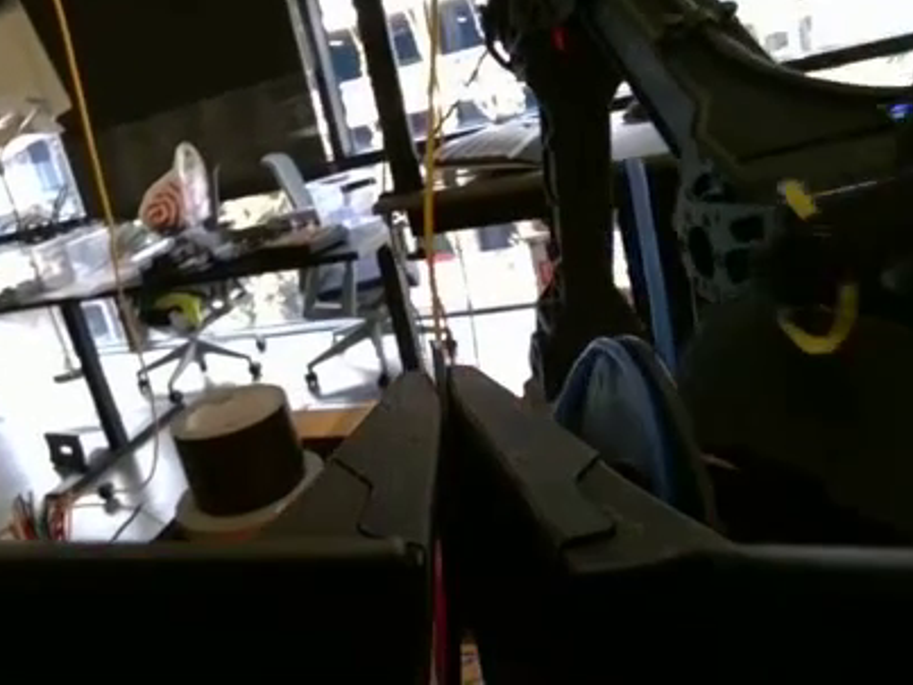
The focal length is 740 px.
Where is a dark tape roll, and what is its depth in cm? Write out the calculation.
Pixel: (239, 445)
Endpoints: (185, 467), (295, 433)
Span in pixels = sqrt((295 - 185)**2 + (467 - 433)**2) = 115 px
Physical span ~ 9.6 cm
Distance from the camera = focal length * physical span / span in pixels = 740 * 9.6 / 115 = 61.8 cm
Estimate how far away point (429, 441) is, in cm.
7.8
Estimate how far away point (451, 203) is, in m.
1.034
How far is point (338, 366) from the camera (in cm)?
339.1
